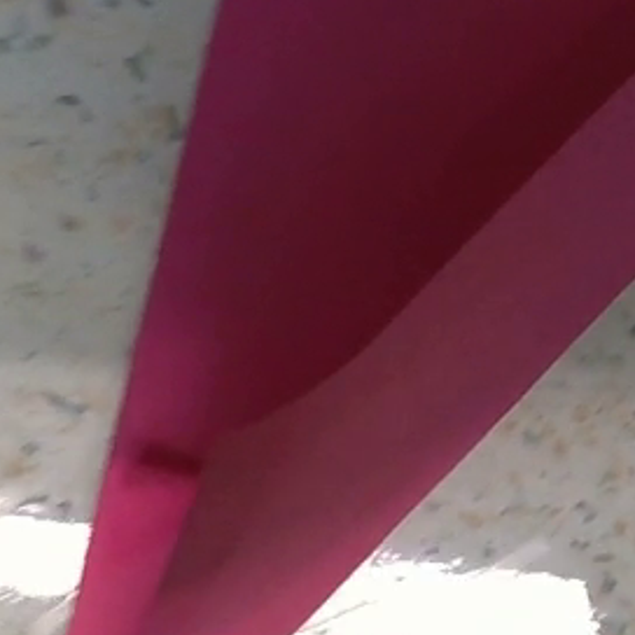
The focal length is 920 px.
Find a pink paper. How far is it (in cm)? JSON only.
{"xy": [519, 19], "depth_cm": 11.1}
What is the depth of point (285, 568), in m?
0.136
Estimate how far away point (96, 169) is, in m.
0.123
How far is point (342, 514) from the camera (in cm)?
13.2
